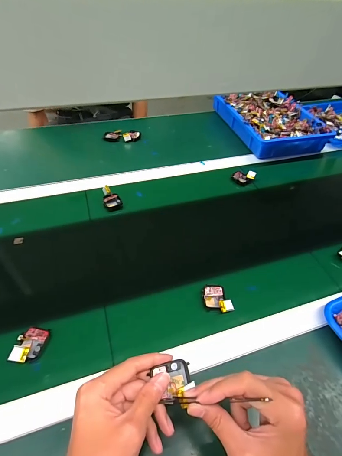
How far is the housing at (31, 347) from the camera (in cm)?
38.6
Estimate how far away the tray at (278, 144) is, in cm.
86.2
